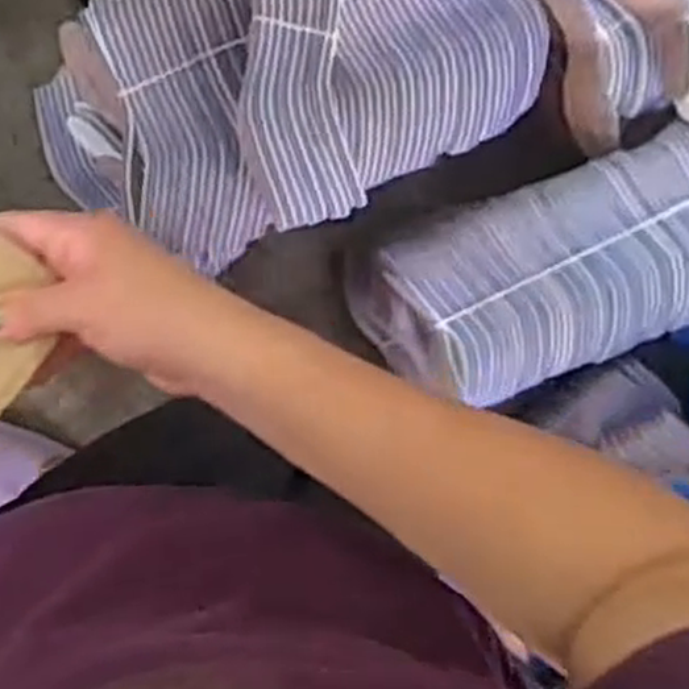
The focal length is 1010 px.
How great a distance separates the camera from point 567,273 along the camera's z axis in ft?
4.032

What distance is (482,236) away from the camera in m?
1.216

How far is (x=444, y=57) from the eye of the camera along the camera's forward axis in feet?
3.206

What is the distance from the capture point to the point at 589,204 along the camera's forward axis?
1.235 meters

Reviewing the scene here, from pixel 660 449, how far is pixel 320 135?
75.7 centimetres

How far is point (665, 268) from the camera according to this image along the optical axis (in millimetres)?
1249

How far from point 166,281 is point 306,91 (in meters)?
0.462

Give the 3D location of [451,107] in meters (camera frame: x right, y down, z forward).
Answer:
(0.094, -0.219, 0.993)

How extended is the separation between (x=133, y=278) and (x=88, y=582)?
0.143m

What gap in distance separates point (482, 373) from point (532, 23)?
0.386m

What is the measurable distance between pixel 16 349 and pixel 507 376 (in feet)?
2.770

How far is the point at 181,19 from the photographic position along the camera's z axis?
0.918m

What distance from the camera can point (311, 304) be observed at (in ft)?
4.643

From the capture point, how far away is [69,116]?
3.479ft

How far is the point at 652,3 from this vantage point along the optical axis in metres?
1.182

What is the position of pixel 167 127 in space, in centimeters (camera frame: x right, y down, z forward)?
(-16.2, -19.7, 92.2)

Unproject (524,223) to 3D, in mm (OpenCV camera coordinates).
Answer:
(201, -136, 1225)

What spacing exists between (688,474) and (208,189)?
2.540 feet
